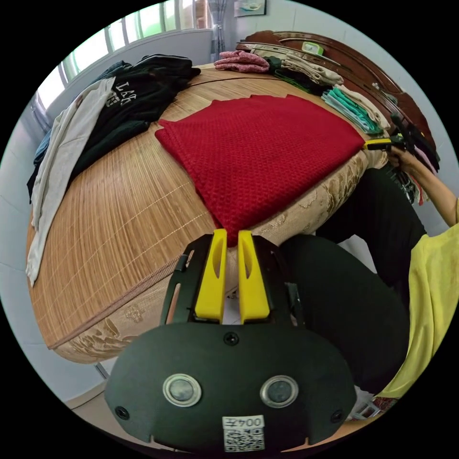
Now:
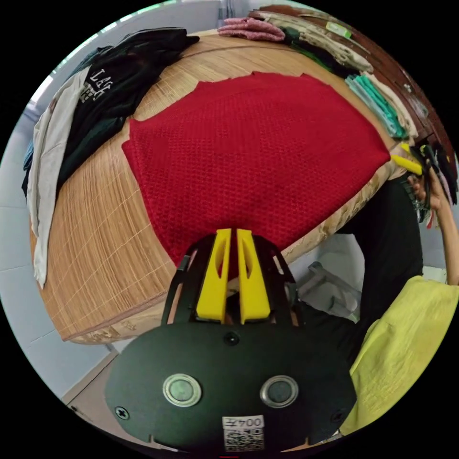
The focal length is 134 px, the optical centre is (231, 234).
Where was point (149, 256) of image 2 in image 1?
[178, 213]
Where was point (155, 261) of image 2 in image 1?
[184, 217]
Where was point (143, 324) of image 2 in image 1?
[154, 308]
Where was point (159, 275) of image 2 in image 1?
[188, 230]
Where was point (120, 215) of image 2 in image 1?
[147, 184]
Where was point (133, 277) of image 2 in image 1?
[154, 238]
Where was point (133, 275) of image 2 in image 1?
[154, 236]
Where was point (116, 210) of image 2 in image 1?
[143, 181]
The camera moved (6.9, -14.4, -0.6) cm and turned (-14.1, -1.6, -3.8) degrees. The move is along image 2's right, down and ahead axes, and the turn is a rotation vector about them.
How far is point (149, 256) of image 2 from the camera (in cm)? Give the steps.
Match in image 1: (178, 213)
Lens distortion: too large to triangulate
Depth by eye ≈ 22.9 cm
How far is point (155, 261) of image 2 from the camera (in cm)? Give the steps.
Match in image 1: (184, 217)
Lens distortion: too large to triangulate
Depth by eye ≈ 22.8 cm
